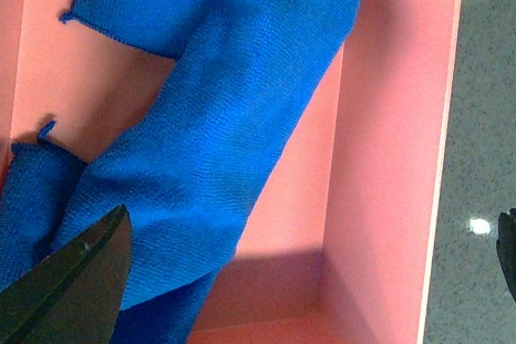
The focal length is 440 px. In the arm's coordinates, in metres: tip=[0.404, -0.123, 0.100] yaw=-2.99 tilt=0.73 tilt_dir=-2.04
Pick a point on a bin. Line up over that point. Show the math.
Bin: at (398, 106)
Spot straight below the gripper: (154, 174)
Error right in the picture ≈ 0.161 m
Error up in the picture ≈ 0.044 m
Picture right, in the arm's axes = (cos(yaw), sin(yaw)) = (cos(-2.99), sin(-2.99)) = (-0.989, -0.151)
Picture up, in the arm's axes = (-sin(yaw), cos(yaw)) = (0.151, -0.989)
Move = error right × picture right + error up × picture up = 0.161 × (-0.989, -0.151) + 0.044 × (0.151, -0.989) = (-0.153, -0.068) m
New position = tip + move = (0.404, -0.123) + (-0.153, -0.068) = (0.251, -0.191) m
Distance to move = √((-0.153)² + (-0.068)²) = 0.167 m
Lined up before moving (within 0.02 m)? 0.167 ≥ 0.02, so no
